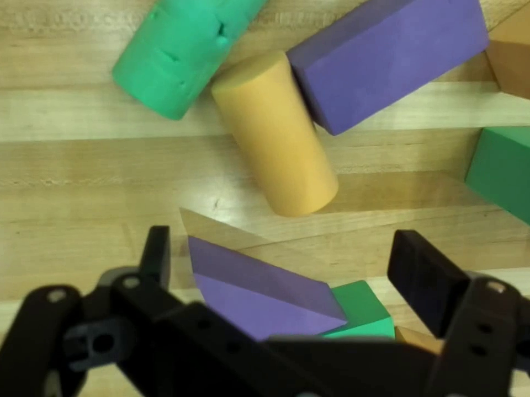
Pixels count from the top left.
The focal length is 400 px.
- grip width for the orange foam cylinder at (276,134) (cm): 3.5
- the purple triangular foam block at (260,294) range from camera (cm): 22.8
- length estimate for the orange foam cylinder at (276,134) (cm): 8.0
